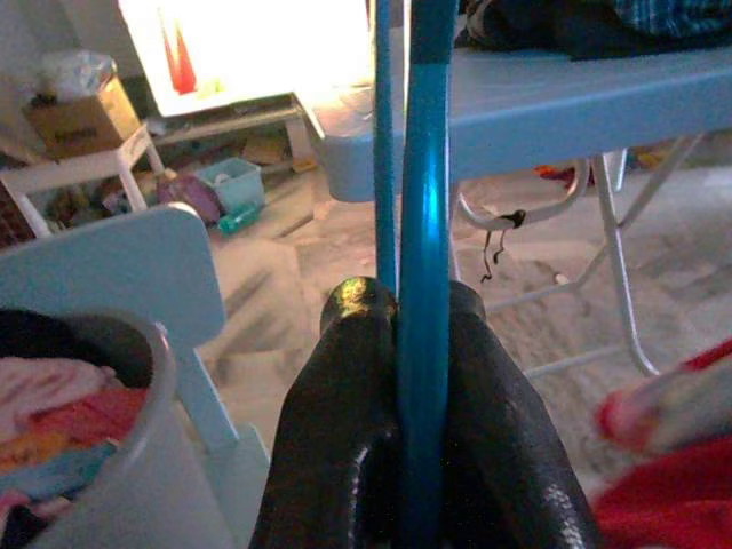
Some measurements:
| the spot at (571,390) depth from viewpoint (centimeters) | 103 |
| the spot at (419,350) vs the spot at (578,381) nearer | spot at (419,350) |
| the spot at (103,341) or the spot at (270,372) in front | spot at (103,341) |
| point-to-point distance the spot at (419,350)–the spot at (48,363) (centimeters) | 48 |
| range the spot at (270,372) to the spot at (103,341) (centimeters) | 77 |
